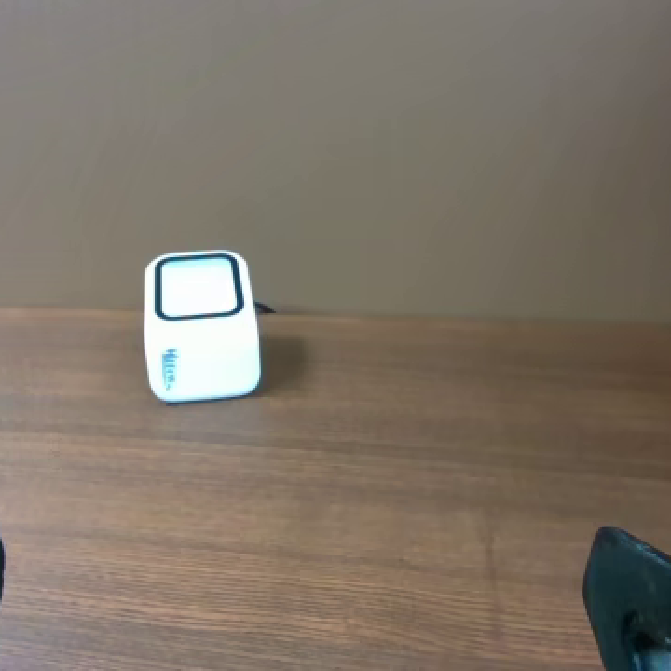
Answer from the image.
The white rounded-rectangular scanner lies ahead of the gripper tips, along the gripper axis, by 39.8 centimetres.
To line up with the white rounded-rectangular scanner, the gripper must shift left.
